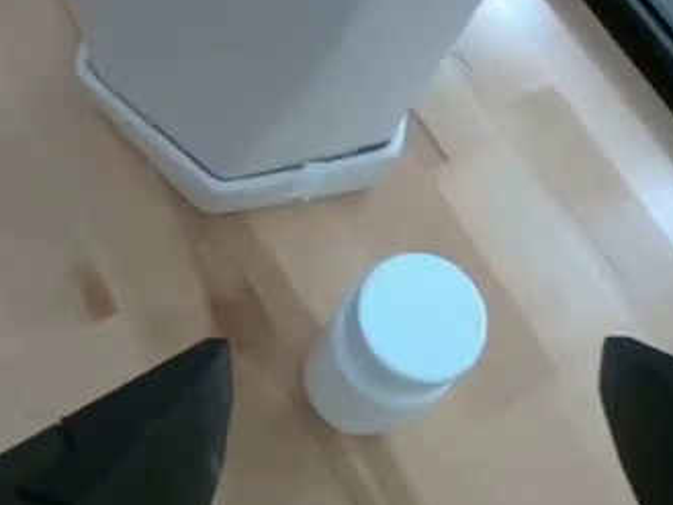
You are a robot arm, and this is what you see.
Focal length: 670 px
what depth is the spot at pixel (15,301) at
222 mm
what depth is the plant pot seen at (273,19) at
160 mm
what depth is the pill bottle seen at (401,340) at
169 mm
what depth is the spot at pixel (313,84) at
183 mm
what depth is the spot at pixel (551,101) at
310 mm
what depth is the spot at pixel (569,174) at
294 mm
